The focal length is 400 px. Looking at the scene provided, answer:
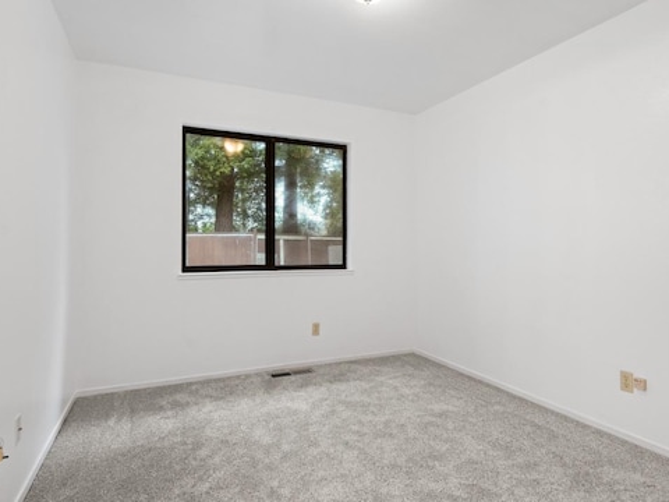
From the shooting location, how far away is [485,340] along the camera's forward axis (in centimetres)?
326

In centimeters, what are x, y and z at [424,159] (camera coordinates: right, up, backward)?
(92, 92, -404)

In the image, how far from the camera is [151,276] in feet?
10.4

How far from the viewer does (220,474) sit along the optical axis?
1933 millimetres

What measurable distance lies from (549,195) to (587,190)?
0.27 metres

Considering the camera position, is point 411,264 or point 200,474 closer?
point 200,474

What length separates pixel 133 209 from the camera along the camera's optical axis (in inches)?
123

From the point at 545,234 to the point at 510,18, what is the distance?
1397 millimetres

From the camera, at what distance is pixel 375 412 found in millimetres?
2641

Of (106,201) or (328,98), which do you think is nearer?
(106,201)

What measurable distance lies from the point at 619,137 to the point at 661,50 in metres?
0.46

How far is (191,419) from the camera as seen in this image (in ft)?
8.41

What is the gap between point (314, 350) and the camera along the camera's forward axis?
371cm

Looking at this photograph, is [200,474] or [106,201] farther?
[106,201]

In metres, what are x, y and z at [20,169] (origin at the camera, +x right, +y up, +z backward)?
(-1.33, 0.35, -1.75)

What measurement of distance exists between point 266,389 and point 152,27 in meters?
2.57

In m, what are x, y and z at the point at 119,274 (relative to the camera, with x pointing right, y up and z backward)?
(-1.61, -0.17, -3.08)

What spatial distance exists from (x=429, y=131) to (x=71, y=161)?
9.94ft

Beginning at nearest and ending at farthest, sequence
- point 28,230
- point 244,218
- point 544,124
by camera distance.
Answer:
point 28,230
point 544,124
point 244,218

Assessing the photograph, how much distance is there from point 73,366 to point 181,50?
7.61ft

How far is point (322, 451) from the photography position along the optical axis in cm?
214

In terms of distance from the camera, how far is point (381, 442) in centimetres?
222

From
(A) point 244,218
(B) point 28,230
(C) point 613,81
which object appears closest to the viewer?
(B) point 28,230
